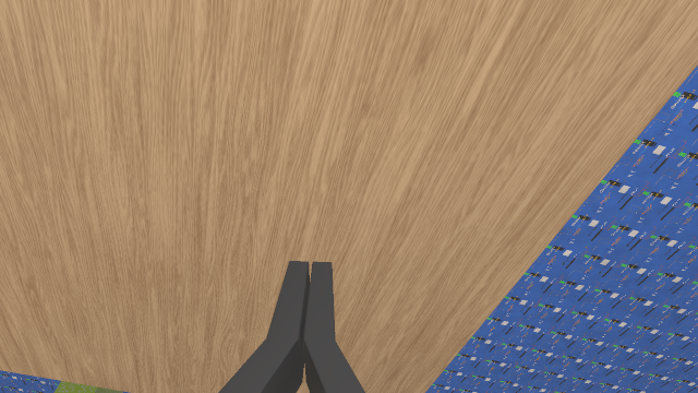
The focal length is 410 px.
The fingertips would draw level with pixel x=157, y=93 after a forward move of 11.3 inches.
Centering the tool tip on pixel x=678, y=44 calls for a sideways translation of 10.8 inches to the right.
The estimated depth of pixel x=335, y=263 from the camera is 20.7 inches.
The lateral shift required before the jaws line up with pixel x=157, y=93 is 6.9 inches to the left.
For the fingertips to be even with pixel x=678, y=44, the arm must advance 10.6 inches.
